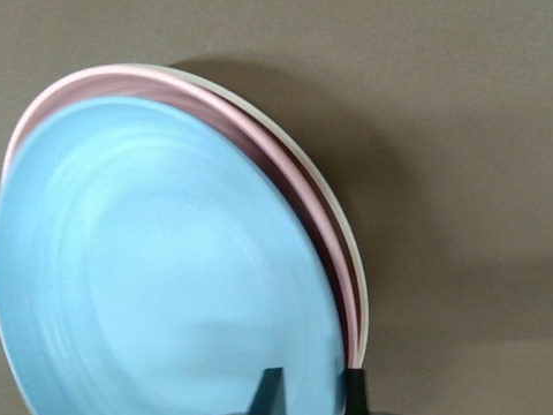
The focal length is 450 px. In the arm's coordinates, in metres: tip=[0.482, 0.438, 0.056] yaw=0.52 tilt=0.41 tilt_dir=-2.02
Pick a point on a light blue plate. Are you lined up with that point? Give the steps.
Light blue plate: pixel (158, 276)
Spot straight below the gripper: (324, 372)
Error right in the image ≈ -0.085 m
Error up in the image ≈ 0.025 m
Image right, in the arm's axes = (cos(yaw), sin(yaw)) = (cos(0.52), sin(0.52)) = (0.868, 0.497)
Image up, in the arm's axes = (-sin(yaw), cos(yaw)) = (-0.497, 0.868)
Move = error right × image right + error up × image up = -0.085 × (0.868, 0.497) + 0.025 × (-0.497, 0.868) = (-0.086, -0.021) m
Goal = tip + move = (0.482, 0.438) + (-0.086, -0.021) = (0.396, 0.417) m
Distance to move = √((-0.086)² + (-0.021)²) = 0.089 m
Lined up (within 0.02 m)? 0.089 ≥ 0.02, so no
